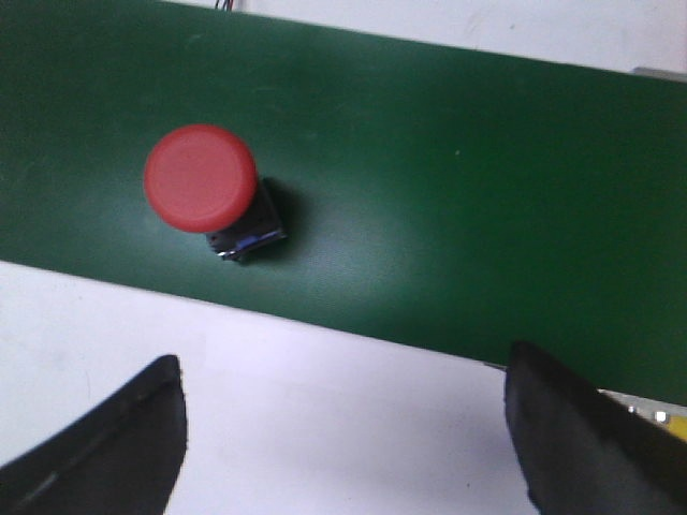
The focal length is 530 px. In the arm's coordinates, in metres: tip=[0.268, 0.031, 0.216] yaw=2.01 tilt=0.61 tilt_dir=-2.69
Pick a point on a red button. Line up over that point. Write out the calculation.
Red button: at (199, 176)
Spot straight below the gripper: (356, 385)
Gap right in the image: about -0.052 m
Gap up in the image: about 0.071 m
Image right, in the arm's axes = (cos(yaw), sin(yaw)) = (cos(2.01), sin(2.01)) = (-0.425, 0.905)
Image up, in the arm's axes = (-sin(yaw), cos(yaw)) = (-0.905, -0.425)
Move = gap right * image right + gap up * image up = -0.052 * (-0.425, 0.905) + 0.071 * (-0.905, -0.425) = (-0.042, -0.077) m
Goal = tip + move = (0.268, 0.031) + (-0.042, -0.077) = (0.226, -0.046) m
Distance to move = sqrt((-0.042)^2 + (-0.077)^2) = 0.088 m
Lined up before moving (within 0.02 m)? 0.088 >= 0.02, so no
